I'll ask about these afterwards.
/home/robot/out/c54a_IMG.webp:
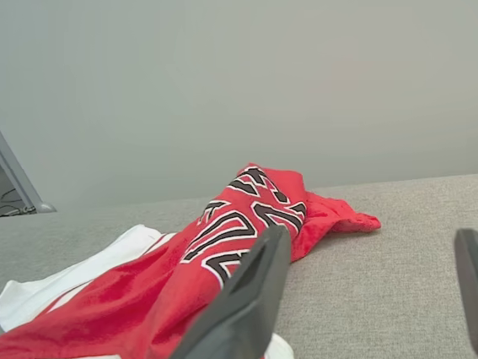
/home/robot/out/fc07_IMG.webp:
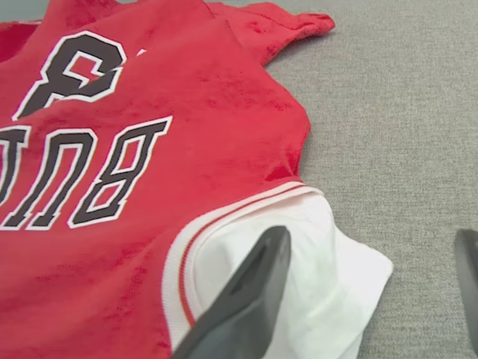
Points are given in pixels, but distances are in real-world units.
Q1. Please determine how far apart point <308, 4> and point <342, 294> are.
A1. It comes to 29.3cm.

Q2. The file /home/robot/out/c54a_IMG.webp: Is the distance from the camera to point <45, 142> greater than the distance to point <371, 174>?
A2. Yes.

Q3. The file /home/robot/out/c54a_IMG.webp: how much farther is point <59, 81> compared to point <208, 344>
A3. 72.4cm more distance.

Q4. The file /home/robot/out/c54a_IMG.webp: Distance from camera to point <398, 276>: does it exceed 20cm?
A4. Yes.

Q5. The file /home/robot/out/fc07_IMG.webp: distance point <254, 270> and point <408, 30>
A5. My estimate is 26.7cm.

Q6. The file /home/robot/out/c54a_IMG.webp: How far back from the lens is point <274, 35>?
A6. Roughly 60.7cm from the viewpoint.

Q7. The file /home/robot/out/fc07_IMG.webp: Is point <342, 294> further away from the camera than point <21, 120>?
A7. No.

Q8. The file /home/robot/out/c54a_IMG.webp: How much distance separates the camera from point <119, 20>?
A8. I'd say 69.5cm.

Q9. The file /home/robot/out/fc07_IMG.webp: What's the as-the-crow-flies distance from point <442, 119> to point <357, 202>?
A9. Roughly 7.7cm.

